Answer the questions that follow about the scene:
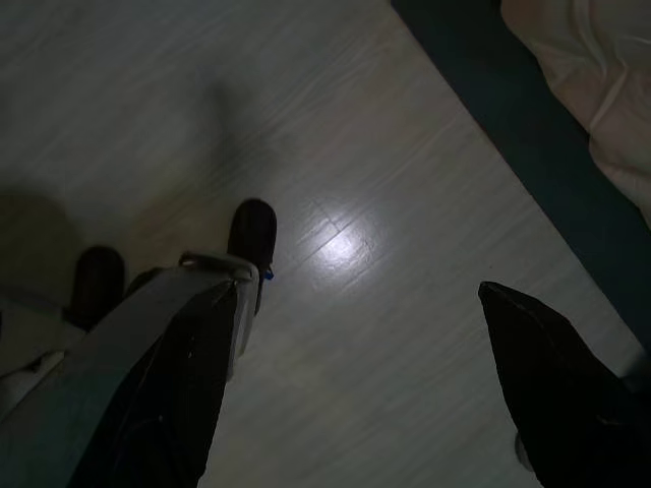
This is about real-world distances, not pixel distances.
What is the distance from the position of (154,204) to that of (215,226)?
0.10 metres

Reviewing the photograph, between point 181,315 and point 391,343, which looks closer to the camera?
point 181,315

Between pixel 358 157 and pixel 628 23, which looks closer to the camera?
pixel 628 23

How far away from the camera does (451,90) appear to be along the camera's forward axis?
24.69 inches

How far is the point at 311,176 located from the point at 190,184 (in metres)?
0.19

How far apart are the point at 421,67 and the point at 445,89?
4.9 centimetres

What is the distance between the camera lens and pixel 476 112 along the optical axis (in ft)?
2.01

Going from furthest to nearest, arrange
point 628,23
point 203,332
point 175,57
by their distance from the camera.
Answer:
point 175,57, point 628,23, point 203,332

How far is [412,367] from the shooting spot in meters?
0.68

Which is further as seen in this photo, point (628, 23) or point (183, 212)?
point (183, 212)

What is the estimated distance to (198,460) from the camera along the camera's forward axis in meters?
0.08

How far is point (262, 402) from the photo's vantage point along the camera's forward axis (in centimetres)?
68.4

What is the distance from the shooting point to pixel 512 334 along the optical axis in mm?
95

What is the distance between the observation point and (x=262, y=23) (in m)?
0.60

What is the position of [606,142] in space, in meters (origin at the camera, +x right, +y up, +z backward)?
(0.270, 0.092, -0.396)

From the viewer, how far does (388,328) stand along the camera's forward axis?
0.68 meters

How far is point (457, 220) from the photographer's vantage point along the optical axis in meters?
0.66

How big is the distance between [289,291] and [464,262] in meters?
0.29

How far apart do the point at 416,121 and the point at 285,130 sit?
0.20 meters

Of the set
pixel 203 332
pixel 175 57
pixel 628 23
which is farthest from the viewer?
pixel 175 57

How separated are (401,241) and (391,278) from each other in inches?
2.43

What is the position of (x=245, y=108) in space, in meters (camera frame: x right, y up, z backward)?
(-0.123, 0.196, -0.618)

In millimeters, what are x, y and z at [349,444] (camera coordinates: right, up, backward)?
(37, -350, -694)
